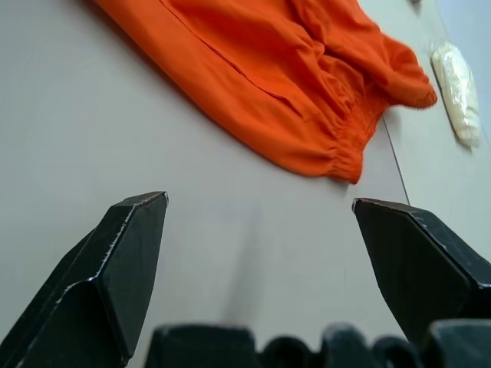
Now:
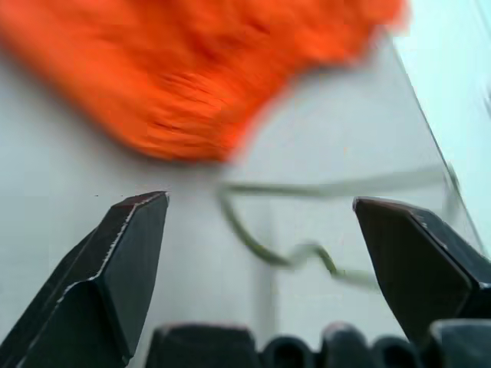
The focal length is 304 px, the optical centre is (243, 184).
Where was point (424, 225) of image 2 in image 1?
on the gripper
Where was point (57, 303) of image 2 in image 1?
on the gripper
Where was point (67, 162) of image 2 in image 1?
out of view
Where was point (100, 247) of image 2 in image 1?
on the gripper
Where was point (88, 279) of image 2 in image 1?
on the gripper
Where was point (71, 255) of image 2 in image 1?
on the gripper
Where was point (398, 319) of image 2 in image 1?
on the gripper
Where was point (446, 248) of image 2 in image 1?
on the gripper
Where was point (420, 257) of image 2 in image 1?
on the gripper
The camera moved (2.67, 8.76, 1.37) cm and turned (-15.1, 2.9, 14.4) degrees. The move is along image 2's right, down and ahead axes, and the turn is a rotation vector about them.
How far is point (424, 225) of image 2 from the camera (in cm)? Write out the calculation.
Same point in image 1: it moves with the camera, so can't triangulate
Depth by eye ≈ 7.0 cm
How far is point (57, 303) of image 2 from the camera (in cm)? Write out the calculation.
Same point in image 1: it moves with the camera, so can't triangulate
Depth by eye ≈ 5.2 cm
